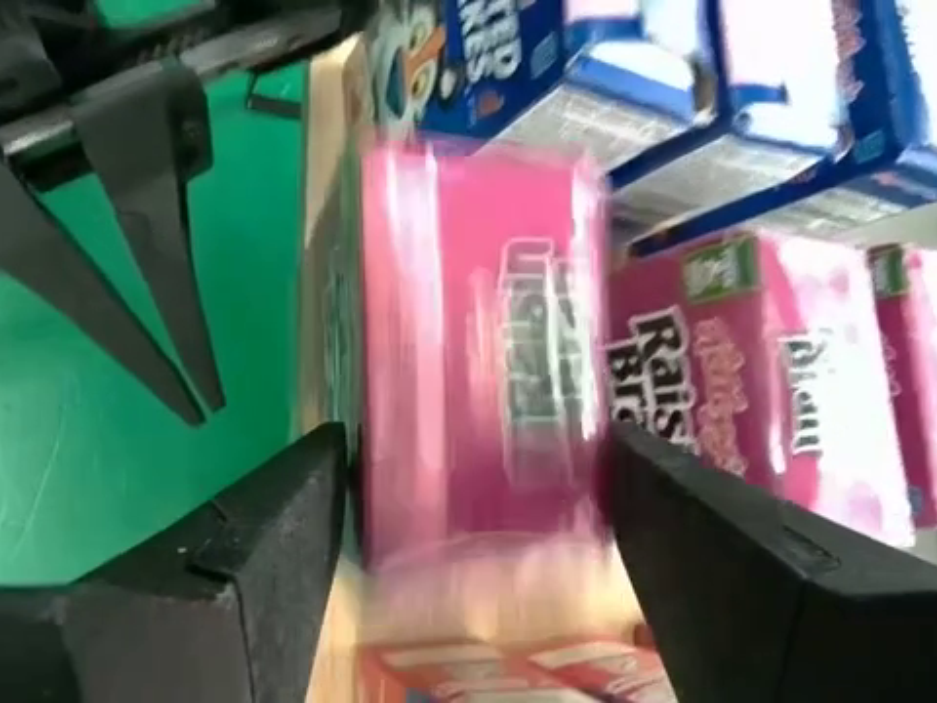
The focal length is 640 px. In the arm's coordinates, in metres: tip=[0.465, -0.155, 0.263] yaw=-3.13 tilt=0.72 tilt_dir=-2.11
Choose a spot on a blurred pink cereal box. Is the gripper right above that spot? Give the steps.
Blurred pink cereal box: pixel (481, 372)
Spot straight below the gripper: (491, 456)
Offset right in the image ≈ -0.007 m
Offset up in the image ≈ 0.012 m
Image right, in the arm's axes = (cos(yaw), sin(yaw)) = (cos(-3.13), sin(-3.13)) = (-1.000, -0.012)
Image up, in the arm's axes = (-sin(yaw), cos(yaw)) = (0.012, -1.000)
Move = offset right × image right + offset up × image up = -0.007 × (-1.000, -0.012) + 0.012 × (0.012, -1.000) = (0.007, -0.012) m
New position = tip + move = (0.465, -0.155) + (0.007, -0.012) = (0.472, -0.167) m
Length of the move = √(0.007² + (-0.012)²) = 0.014 m
Lined up (within 0.02 m)? 0.014 < 0.02, so yes
